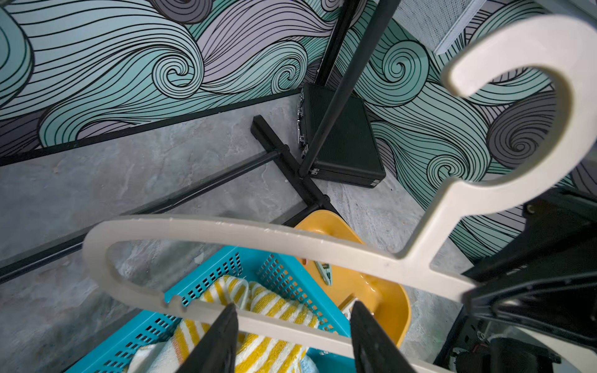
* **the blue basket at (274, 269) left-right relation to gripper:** Left.
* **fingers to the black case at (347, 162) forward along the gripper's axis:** 422 mm.
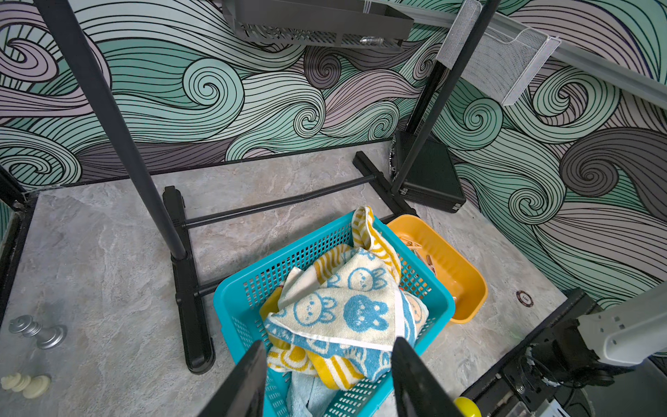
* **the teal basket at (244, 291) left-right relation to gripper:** Left.
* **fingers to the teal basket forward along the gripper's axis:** 239 mm.
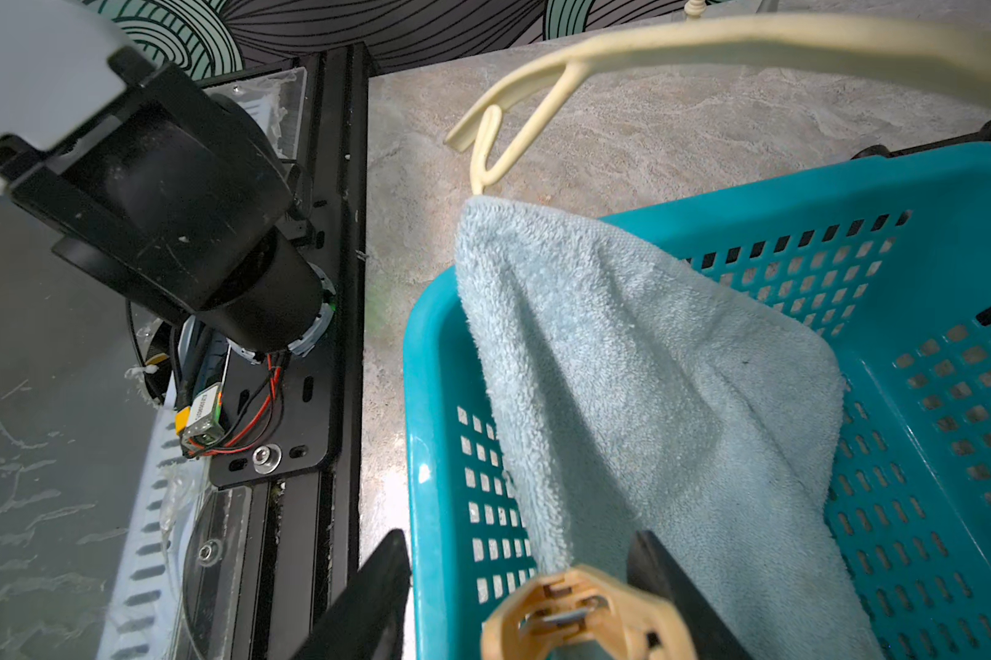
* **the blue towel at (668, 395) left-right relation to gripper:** Right.
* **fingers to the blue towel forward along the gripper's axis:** 78 mm.
